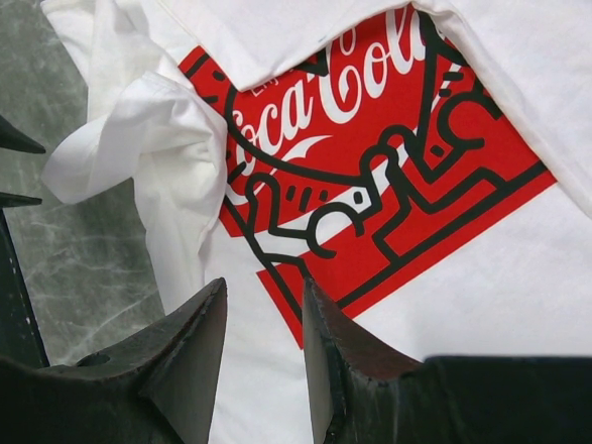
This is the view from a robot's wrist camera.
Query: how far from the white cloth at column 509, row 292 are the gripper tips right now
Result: Approx. 19.0 centimeters.
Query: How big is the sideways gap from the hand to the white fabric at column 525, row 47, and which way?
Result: 16.6 centimeters to the right.
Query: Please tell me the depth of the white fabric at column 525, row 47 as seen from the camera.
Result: Approx. 25.6 centimeters.
